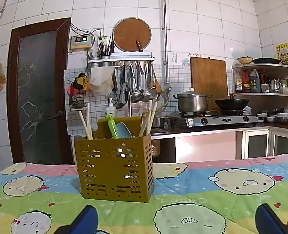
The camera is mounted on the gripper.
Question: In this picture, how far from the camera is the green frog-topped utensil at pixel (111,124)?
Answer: Around 16.7 inches.

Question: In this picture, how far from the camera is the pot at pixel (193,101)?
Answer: Around 58.0 inches.

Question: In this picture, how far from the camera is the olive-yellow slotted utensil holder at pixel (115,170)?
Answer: Around 14.3 inches.

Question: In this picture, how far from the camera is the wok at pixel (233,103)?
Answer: Around 59.7 inches.

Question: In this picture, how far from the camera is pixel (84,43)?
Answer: Around 63.9 inches.

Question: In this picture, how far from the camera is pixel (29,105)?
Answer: Around 62.8 inches.

